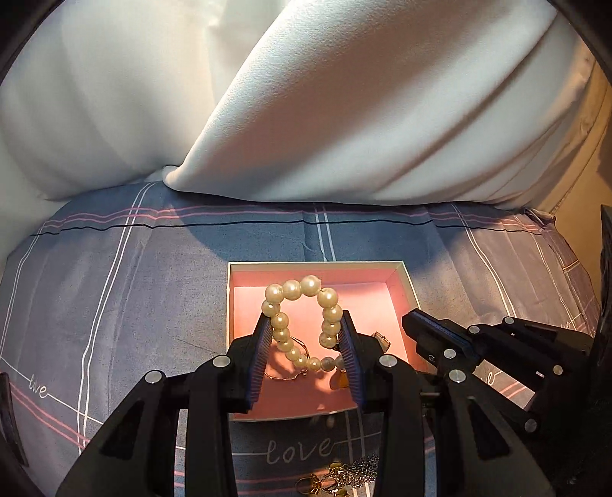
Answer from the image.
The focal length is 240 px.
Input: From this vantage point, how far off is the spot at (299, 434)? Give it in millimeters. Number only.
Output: 176
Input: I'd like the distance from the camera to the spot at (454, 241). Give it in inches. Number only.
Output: 14
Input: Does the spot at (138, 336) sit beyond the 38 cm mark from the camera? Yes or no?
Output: No
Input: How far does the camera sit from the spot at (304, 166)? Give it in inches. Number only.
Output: 9
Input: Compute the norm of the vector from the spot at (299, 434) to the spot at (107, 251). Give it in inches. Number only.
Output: 14
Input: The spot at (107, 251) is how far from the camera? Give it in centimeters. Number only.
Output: 26
